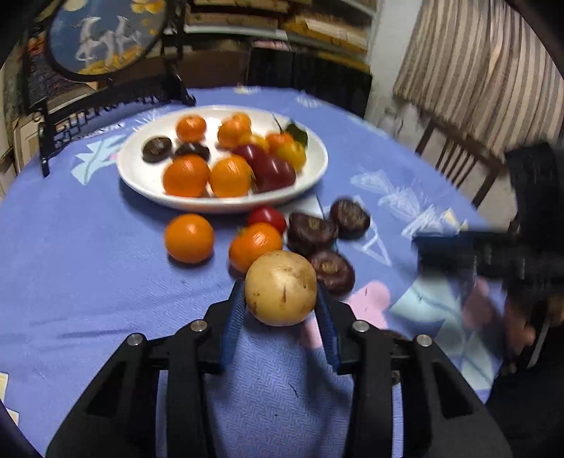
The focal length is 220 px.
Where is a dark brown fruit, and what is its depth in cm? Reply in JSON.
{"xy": [351, 218], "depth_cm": 19.6}
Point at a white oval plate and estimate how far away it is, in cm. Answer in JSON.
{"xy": [141, 177], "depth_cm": 20.0}
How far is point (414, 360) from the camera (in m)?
0.06
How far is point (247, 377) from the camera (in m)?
0.11
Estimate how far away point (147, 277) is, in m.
0.14
